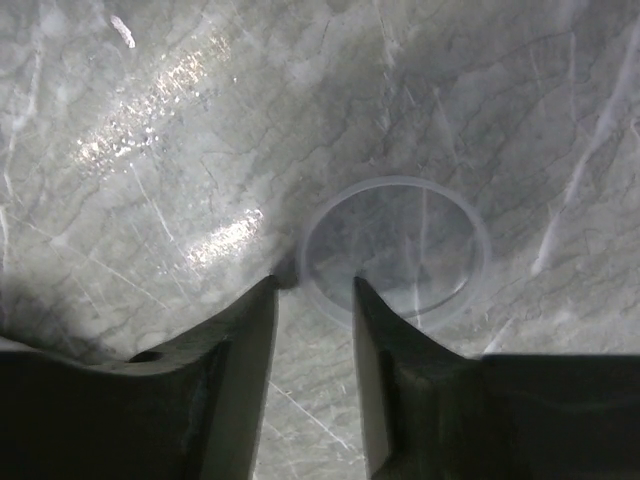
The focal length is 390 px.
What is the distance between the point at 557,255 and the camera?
5.54 inches

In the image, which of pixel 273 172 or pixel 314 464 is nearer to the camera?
pixel 273 172

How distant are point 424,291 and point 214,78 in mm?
105

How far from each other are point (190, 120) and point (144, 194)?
0.108 ft

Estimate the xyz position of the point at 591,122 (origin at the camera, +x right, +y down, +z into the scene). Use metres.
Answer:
(0.080, -0.035, 0.117)

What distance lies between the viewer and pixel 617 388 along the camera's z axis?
0.032 meters

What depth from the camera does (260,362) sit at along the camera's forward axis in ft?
0.391

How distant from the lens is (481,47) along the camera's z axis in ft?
0.356

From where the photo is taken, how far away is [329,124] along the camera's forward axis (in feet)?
0.398

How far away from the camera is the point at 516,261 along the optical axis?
14.3 cm

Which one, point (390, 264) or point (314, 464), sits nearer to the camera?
point (390, 264)

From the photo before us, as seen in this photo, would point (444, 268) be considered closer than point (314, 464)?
Yes

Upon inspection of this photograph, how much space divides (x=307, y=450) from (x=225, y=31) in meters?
0.198

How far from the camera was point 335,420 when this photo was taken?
0.635 ft

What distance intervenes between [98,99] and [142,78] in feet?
0.055

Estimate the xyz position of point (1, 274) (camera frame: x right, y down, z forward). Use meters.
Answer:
(-0.132, 0.015, 0.157)

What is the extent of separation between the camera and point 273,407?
19.1 cm

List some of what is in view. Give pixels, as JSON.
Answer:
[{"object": "clear round lid", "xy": [395, 250]}]
